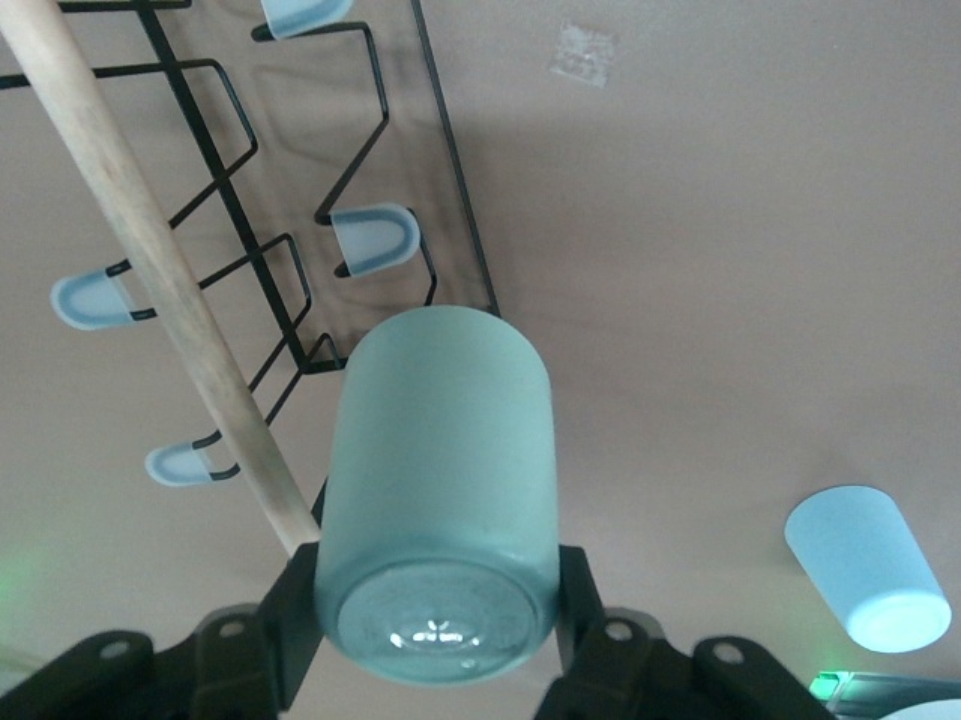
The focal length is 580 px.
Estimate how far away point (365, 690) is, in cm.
56.4
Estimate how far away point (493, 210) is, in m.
0.320
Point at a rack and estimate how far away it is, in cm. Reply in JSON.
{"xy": [259, 252], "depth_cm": 32.8}
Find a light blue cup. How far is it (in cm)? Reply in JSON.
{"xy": [870, 567], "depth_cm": 35.0}
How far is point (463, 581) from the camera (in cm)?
12.7
